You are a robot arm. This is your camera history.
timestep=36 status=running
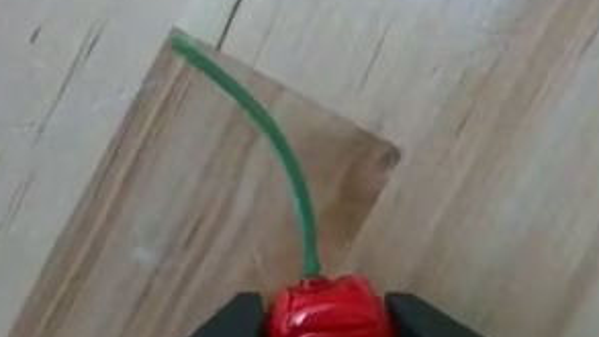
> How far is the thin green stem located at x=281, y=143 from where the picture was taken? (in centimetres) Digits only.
11.2
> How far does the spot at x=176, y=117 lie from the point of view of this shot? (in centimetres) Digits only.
11.2
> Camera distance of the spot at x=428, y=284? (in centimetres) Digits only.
11.1
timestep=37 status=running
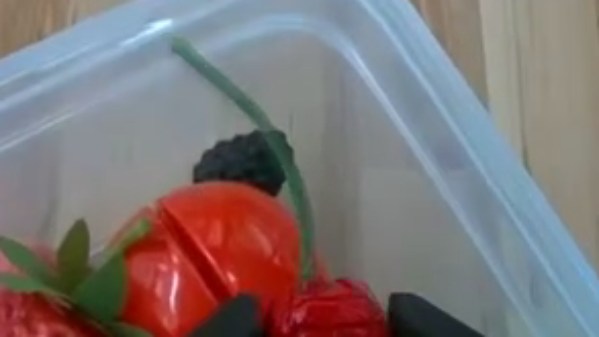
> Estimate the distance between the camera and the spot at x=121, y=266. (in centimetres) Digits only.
12.5
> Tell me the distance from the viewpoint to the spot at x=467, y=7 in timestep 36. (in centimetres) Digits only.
11.2
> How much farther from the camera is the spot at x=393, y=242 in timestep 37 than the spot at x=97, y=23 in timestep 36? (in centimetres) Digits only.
8.4
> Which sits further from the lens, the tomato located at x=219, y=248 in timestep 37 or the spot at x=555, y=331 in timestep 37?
spot at x=555, y=331 in timestep 37
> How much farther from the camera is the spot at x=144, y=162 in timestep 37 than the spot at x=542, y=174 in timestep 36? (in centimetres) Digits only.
7.6
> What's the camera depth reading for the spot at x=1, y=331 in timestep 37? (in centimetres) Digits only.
11.5
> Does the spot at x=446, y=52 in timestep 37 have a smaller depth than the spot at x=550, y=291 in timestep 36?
no
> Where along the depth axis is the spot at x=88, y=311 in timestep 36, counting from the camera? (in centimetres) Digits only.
11.1
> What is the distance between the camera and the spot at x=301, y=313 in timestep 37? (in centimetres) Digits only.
9.4
